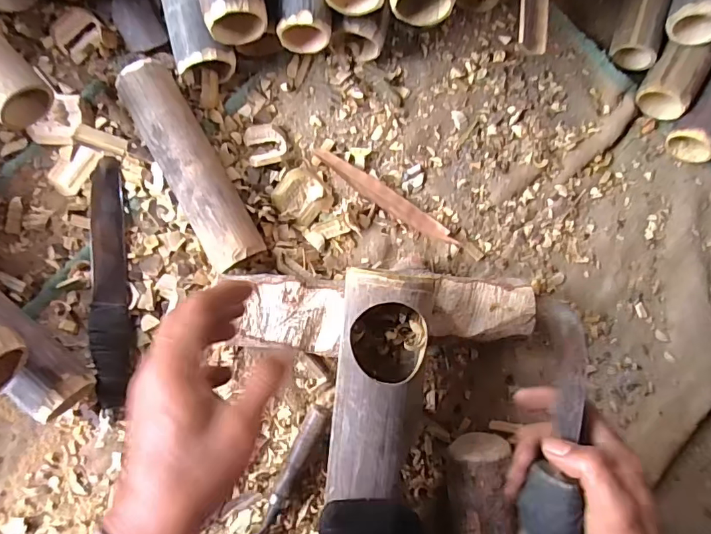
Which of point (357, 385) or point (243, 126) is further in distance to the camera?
point (243, 126)

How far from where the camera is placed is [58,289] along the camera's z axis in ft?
1.65

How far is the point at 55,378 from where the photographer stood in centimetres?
44.0

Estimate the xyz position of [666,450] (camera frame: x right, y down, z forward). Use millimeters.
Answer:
(367, 216, 567)

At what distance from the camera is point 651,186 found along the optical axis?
593mm

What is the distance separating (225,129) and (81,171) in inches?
6.17

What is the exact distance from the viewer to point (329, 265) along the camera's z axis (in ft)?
1.76

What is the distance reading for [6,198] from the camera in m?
0.50

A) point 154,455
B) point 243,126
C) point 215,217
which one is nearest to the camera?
point 154,455

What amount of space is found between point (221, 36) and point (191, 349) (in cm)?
34.1

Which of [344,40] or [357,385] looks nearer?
[357,385]

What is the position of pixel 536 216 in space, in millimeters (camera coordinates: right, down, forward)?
(216, -60, 574)

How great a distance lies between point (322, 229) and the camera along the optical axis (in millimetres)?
531

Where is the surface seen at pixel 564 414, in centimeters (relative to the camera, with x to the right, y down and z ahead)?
(15.7, 11.1, 36.3)

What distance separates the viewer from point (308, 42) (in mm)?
505

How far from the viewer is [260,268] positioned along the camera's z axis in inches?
20.65

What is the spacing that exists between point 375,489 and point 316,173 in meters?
0.33

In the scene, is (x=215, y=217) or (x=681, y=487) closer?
(x=215, y=217)

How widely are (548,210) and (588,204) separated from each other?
53mm

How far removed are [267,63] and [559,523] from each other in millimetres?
524

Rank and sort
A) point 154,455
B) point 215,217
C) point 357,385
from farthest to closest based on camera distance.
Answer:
1. point 215,217
2. point 357,385
3. point 154,455

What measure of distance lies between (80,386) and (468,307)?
1.268 ft

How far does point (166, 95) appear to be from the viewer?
48.0 cm
